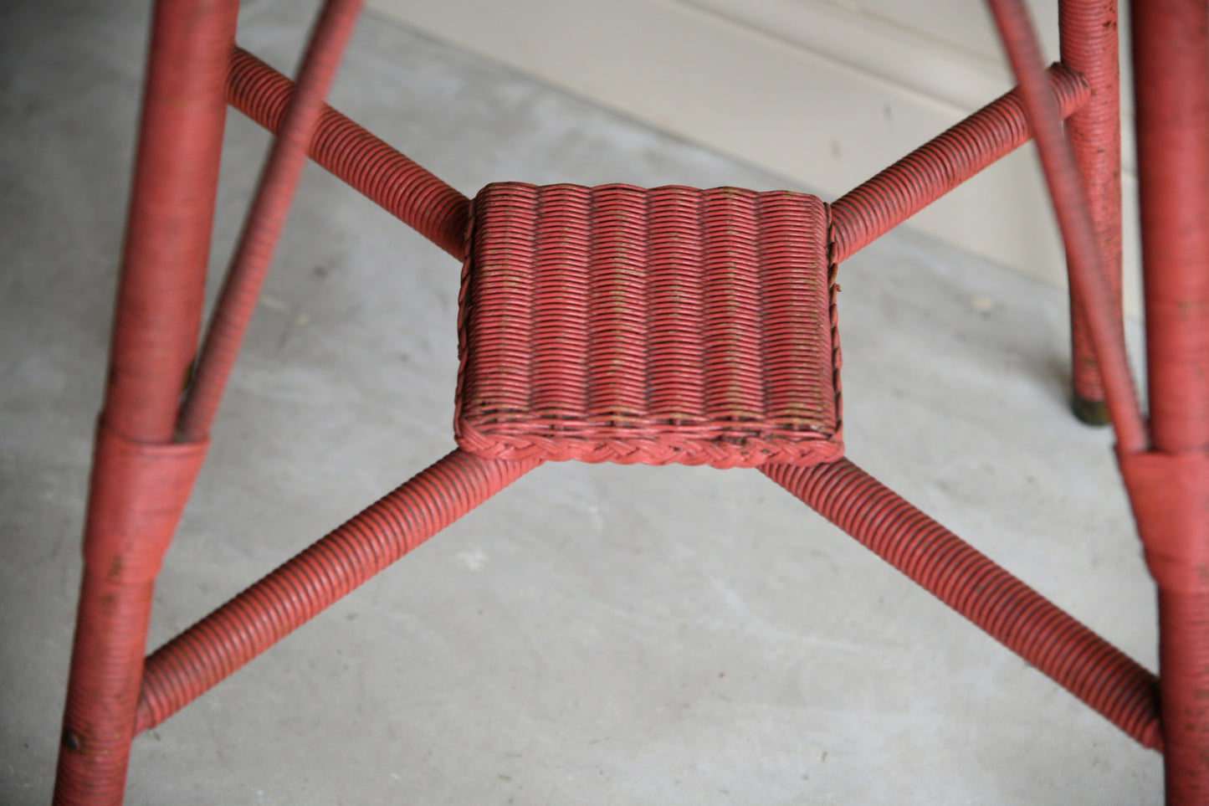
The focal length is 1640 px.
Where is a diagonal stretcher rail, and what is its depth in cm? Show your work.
Location: (317, 580)
Endpoints: (139, 700), (538, 460)
Size in the image = sqrt((538 - 139)^2 + (700 - 460)^2) = 466 px
Actual size: about 22.0 cm
Depth = focal length * actual size / size in the image = 1640 * 22.0 / 466 = 77.4 cm
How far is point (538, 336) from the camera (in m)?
0.795
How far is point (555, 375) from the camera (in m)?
0.782
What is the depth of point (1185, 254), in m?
0.659
